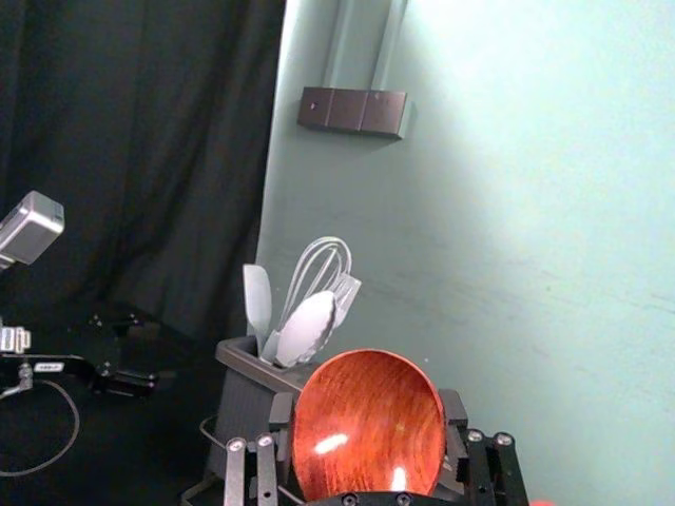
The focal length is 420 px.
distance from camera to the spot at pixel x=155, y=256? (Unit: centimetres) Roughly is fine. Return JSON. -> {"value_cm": 90}
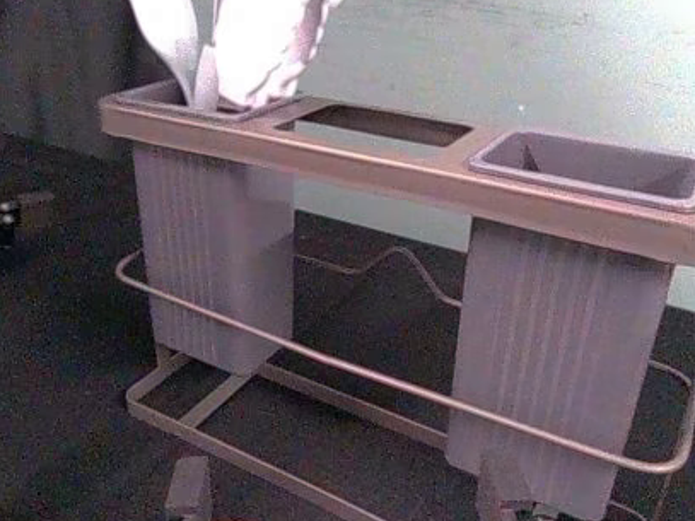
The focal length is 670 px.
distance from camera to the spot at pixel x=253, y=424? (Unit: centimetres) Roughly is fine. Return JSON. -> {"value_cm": 34}
